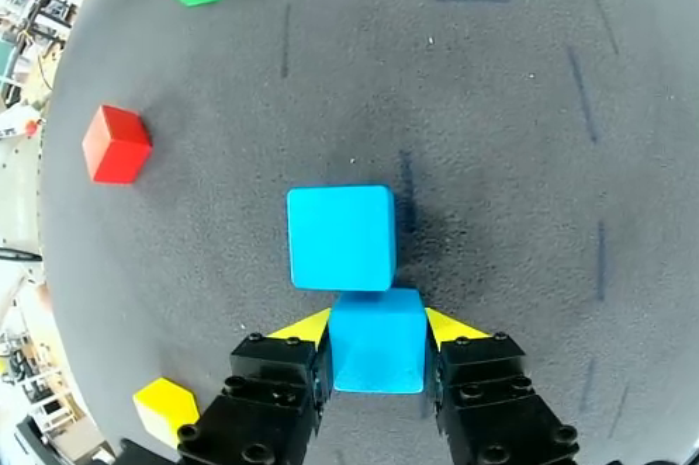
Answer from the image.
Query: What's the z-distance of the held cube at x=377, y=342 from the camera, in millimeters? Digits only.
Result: 84
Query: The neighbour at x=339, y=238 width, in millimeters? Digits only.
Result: 31
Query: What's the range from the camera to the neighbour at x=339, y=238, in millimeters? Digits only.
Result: 83
